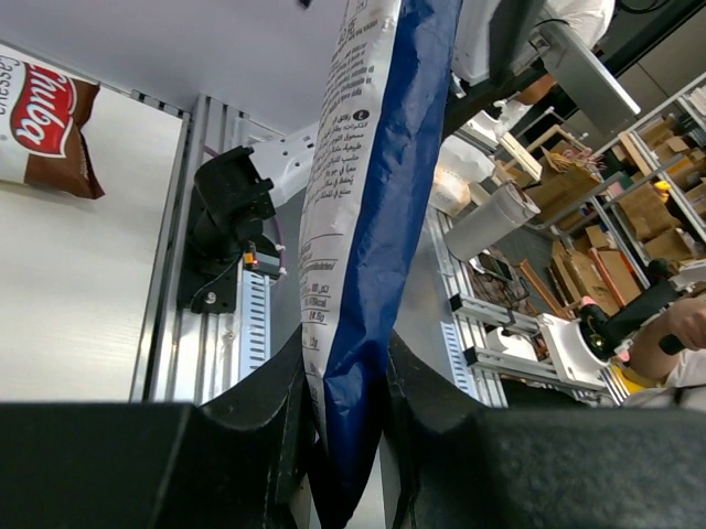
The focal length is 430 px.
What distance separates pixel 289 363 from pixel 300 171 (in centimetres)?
40.2

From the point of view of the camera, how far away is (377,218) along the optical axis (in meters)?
0.096

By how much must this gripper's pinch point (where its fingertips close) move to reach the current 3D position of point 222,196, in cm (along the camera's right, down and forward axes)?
(-13.8, -9.6, 30.6)

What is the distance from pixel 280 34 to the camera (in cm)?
66.1

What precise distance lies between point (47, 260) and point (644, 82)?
192.65 inches

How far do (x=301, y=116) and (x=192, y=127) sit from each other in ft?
0.645

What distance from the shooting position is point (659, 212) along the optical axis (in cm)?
313.4

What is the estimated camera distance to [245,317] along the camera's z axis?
546mm

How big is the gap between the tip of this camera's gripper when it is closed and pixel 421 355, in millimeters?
577

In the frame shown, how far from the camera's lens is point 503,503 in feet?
0.111

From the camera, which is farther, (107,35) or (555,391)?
(555,391)

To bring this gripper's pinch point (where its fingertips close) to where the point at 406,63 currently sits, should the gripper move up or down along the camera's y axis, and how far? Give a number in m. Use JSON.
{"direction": "up", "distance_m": 0.068}

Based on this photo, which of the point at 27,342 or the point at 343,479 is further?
the point at 27,342

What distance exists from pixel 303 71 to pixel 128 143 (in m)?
0.304

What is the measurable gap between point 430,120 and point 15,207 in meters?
0.519

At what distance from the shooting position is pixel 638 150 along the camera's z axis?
334.6cm

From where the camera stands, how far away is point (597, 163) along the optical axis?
3.528 metres

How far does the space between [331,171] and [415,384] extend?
5.2 centimetres

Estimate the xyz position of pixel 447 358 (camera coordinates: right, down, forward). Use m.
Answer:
(0.158, 0.154, 0.734)

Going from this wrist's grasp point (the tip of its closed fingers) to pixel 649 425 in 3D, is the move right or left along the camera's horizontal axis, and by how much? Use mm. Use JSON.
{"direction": "right", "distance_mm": 25}

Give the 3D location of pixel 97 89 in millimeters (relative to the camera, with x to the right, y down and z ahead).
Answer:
(-323, -225, 534)

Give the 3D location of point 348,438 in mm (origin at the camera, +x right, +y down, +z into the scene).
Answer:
(-1, 37, 93)

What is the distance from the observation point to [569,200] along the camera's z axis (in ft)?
11.209

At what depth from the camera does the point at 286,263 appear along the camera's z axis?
635mm

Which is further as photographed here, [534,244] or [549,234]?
[549,234]

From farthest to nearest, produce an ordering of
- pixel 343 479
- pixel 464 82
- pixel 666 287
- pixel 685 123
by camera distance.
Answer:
pixel 685 123, pixel 666 287, pixel 464 82, pixel 343 479

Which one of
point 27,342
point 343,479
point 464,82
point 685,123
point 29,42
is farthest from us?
point 685,123
